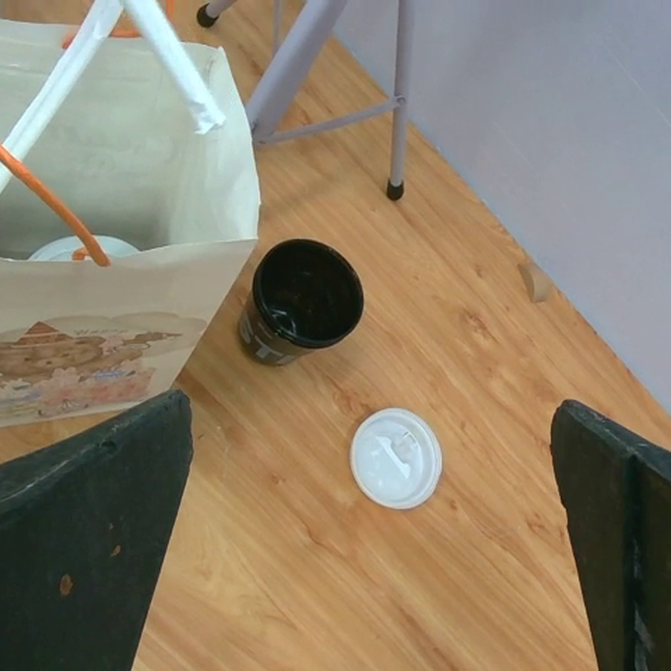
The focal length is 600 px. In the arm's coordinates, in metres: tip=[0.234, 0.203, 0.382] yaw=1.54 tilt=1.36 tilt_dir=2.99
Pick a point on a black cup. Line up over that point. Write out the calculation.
Black cup: at (302, 311)
Going straight down, the gripper lands at: (139, 546)
Error right in the picture ≈ 0.097 m
Error up in the picture ≈ 0.201 m
Picture right, in the arm's axes = (cos(yaw), sin(yaw)) = (cos(1.54), sin(1.54)) = (0.031, 1.000)
Picture up, in the arm's axes = (-sin(yaw), cos(yaw)) = (-1.000, 0.031)
Move = error right · picture right + error up · picture up = 0.097 · (0.031, 1.000) + 0.201 · (-1.000, 0.031) = (-0.198, 0.103) m
Goal = tip + move = (0.234, 0.203) + (-0.198, 0.103) = (0.036, 0.306) m
Length of the move = √((-0.198)² + 0.103²) = 0.223 m
Lined up before the move (within 0.02 m)? 0.223 ≥ 0.02, so no
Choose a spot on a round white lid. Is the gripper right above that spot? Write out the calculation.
Round white lid: at (393, 446)
Going straight down, the gripper lands at: (139, 546)
Error right in the picture ≈ 0.209 m
Error up in the picture ≈ 0.101 m
Picture right, in the arm's axes = (cos(yaw), sin(yaw)) = (cos(1.54), sin(1.54)) = (0.031, 1.000)
Picture up, in the arm's axes = (-sin(yaw), cos(yaw)) = (-1.000, 0.031)
Move = error right · picture right + error up · picture up = 0.209 · (0.031, 1.000) + 0.101 · (-1.000, 0.031) = (-0.095, 0.212) m
Goal = tip + move = (0.234, 0.203) + (-0.095, 0.212) = (0.139, 0.415) m
Length of the move = √((-0.095)² + 0.212²) = 0.232 m
Lined up (within 0.02 m)? 0.232 ≥ 0.02, so no
